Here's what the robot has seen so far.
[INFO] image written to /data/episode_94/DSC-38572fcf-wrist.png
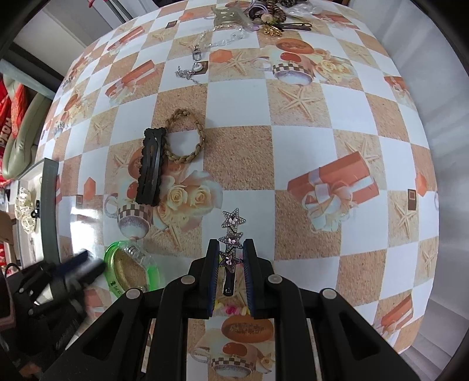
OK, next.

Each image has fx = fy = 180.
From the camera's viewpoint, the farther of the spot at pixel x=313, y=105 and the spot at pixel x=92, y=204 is the spot at pixel x=92, y=204.
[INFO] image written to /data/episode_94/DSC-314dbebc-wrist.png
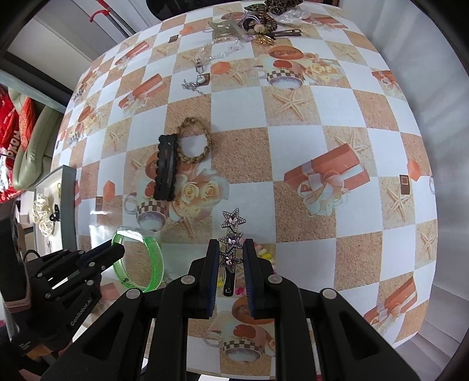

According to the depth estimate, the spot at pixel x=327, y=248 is 16.6 cm from the camera.
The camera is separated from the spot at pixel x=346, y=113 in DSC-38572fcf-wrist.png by 15.4 cm.
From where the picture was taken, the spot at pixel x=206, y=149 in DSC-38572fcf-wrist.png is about 17.1 cm away.
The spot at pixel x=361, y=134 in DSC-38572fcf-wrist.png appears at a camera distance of 15.0 cm.
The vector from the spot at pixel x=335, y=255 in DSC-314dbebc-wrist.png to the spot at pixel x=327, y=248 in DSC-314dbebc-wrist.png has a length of 1.4 cm.
